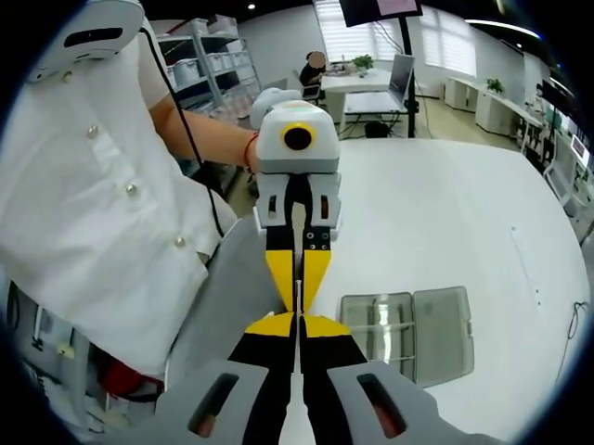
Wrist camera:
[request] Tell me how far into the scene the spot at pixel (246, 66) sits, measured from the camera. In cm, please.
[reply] 241.8 centimetres
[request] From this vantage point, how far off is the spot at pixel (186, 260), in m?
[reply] 0.199 metres
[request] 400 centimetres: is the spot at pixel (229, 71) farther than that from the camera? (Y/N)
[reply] N
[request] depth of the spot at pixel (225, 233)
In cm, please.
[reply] 29.7 centimetres
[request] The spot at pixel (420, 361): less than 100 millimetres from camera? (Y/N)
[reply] N
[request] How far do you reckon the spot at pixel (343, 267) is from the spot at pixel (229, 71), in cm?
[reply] 305.4 centimetres
